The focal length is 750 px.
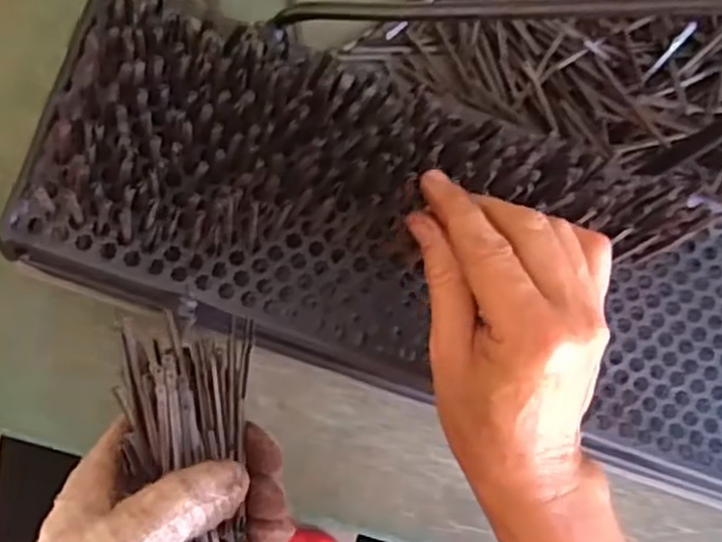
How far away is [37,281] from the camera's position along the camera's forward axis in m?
0.404

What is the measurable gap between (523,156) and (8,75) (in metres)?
0.298

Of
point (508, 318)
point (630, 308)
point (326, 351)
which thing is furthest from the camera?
point (630, 308)

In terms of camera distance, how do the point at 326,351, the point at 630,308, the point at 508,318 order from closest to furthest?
1. the point at 508,318
2. the point at 326,351
3. the point at 630,308

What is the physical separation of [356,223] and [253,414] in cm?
12.9

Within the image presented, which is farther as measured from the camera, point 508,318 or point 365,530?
point 365,530

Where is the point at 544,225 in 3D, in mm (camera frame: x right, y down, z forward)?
(69, -16, 309)

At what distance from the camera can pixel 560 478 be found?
314 mm

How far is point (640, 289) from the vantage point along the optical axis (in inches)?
16.45

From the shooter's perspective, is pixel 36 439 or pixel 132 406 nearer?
pixel 132 406

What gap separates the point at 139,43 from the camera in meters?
0.343

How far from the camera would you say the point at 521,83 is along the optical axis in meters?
0.512

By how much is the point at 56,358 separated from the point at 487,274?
0.250 meters

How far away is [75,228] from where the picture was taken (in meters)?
0.341

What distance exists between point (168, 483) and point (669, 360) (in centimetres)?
27.0

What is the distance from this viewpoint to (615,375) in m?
0.403

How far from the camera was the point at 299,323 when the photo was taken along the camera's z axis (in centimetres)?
36.5

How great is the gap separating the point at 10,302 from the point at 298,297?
6.62 inches

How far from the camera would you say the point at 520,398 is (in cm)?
29.1

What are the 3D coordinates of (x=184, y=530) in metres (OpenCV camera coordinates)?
(-0.067, 0.098, 0.271)

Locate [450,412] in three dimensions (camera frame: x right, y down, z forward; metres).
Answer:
(0.036, 0.059, 0.316)

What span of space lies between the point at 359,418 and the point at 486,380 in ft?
0.564
